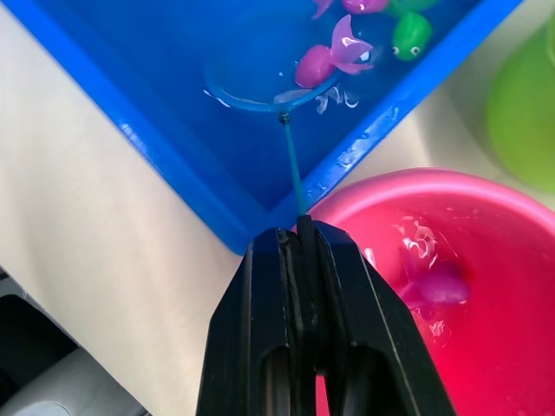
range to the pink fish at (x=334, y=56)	16.9 cm
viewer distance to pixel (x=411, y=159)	18.2 cm
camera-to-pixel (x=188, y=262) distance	19.8 cm
